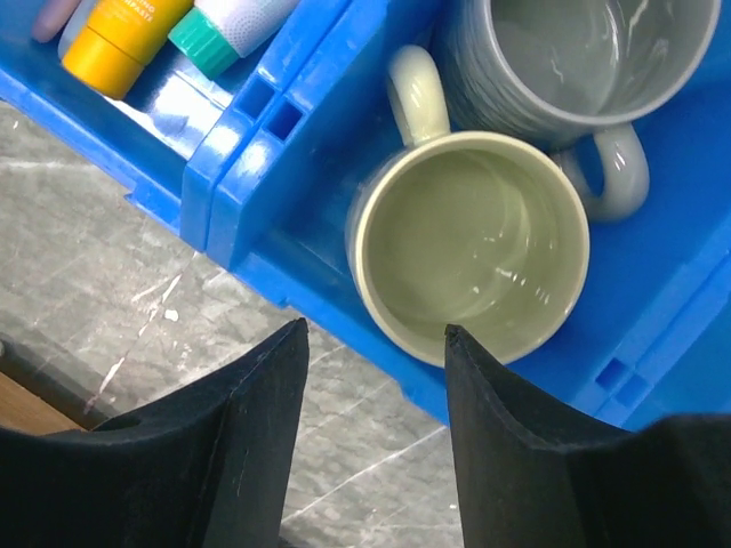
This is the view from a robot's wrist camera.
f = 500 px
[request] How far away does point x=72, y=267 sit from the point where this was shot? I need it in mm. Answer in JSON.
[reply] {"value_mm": 277}
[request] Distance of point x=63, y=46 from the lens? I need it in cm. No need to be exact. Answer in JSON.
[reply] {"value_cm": 25}
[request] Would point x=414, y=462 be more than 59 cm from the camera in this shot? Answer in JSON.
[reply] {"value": false}
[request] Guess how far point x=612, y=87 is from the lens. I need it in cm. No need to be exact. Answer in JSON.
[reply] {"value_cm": 25}
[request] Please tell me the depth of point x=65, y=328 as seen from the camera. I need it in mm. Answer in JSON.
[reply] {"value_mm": 282}
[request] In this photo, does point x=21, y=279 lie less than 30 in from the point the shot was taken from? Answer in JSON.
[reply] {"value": true}
